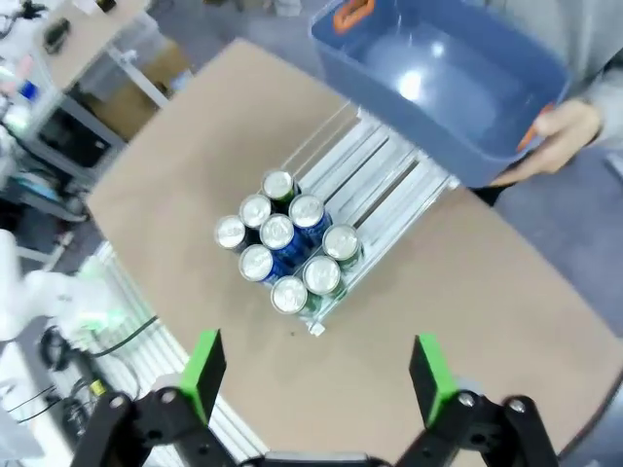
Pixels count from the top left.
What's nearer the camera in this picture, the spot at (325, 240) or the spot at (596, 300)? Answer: spot at (325, 240)
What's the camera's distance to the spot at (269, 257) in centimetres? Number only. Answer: 49.7
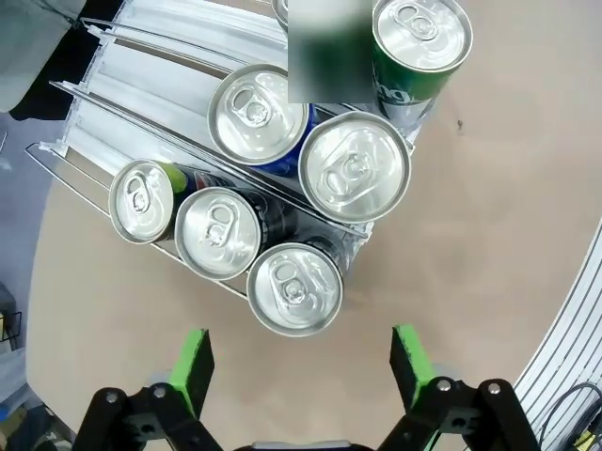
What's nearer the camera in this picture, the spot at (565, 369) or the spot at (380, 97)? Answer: spot at (380, 97)
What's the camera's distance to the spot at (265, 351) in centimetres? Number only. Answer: 31.9
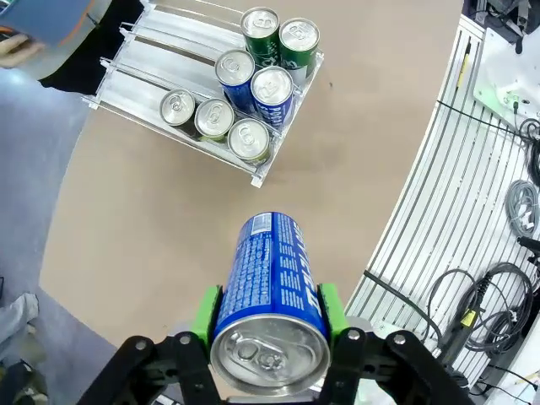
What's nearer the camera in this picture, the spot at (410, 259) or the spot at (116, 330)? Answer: spot at (116, 330)
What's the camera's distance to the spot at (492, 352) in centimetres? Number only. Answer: 59.3
